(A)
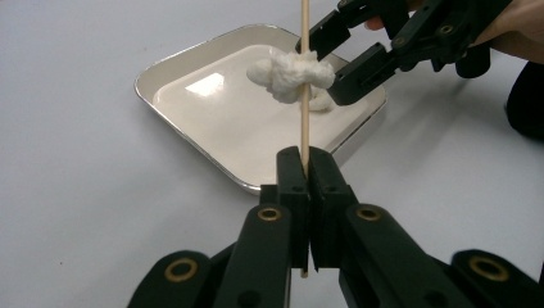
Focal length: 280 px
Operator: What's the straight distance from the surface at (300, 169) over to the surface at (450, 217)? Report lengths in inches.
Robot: 5.2
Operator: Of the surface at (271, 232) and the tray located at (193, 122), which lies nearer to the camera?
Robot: surface at (271, 232)
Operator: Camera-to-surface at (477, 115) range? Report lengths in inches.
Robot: 9.2
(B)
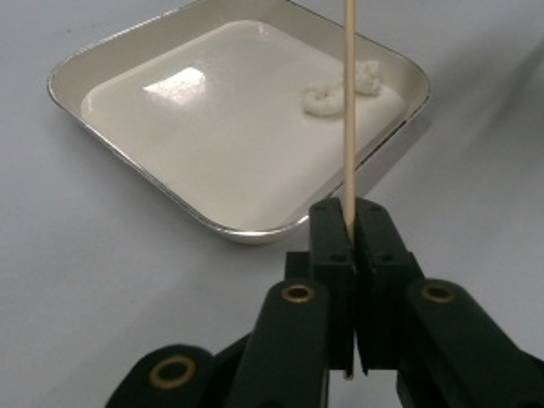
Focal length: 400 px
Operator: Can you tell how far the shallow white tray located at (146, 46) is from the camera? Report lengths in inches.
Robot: 9.0
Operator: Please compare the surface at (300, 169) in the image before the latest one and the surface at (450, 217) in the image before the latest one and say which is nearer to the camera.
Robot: surface at (300, 169) in the image before the latest one
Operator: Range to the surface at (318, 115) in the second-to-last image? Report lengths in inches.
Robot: 8.5
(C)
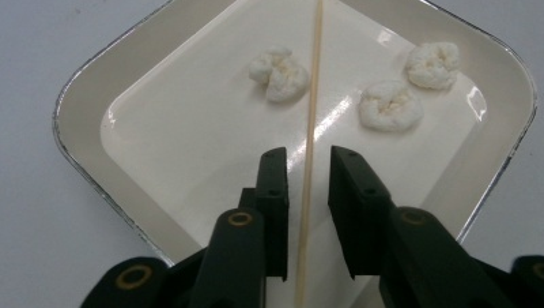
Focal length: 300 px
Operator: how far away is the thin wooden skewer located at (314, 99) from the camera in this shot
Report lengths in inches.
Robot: 5.2
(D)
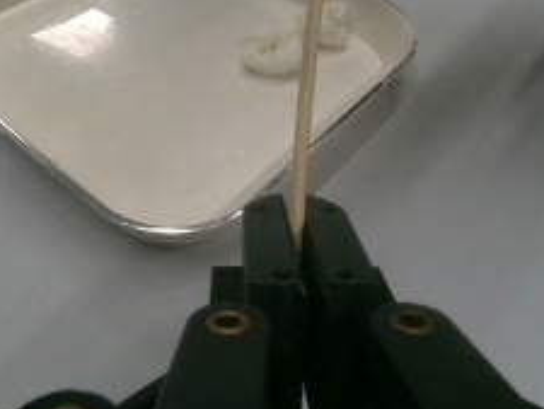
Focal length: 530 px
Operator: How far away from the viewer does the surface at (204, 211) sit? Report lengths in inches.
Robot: 6.5
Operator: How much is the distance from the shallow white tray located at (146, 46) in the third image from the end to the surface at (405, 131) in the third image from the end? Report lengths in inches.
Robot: 6.0
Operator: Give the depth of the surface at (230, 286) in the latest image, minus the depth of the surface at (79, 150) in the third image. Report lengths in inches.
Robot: -1.1
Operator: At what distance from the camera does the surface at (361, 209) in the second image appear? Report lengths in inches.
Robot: 3.7
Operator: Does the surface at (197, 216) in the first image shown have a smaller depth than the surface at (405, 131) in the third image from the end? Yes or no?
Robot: Yes.
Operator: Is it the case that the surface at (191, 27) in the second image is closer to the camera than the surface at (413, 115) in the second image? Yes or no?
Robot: No.
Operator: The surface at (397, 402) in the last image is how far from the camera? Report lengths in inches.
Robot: 2.5
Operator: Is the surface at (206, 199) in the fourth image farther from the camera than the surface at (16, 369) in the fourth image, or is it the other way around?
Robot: surface at (206, 199) in the fourth image
